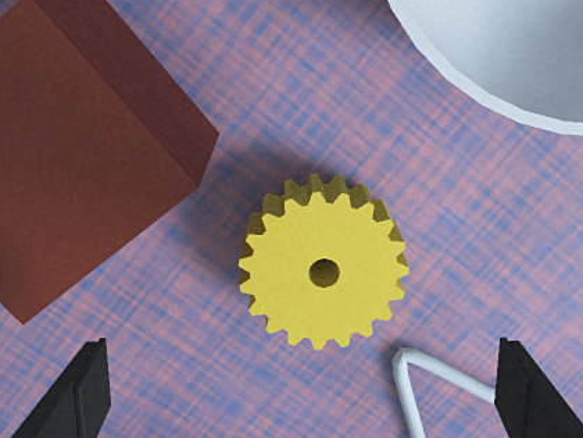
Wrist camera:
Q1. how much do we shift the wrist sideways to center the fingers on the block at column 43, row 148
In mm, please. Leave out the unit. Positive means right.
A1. -52

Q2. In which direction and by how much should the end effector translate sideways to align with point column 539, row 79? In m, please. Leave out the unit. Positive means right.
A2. 0.059

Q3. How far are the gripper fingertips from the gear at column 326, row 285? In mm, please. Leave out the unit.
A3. 55

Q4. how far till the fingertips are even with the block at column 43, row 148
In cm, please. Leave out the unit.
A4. 1.9

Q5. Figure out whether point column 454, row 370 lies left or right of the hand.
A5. right

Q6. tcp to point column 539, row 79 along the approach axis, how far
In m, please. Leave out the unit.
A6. 0.053

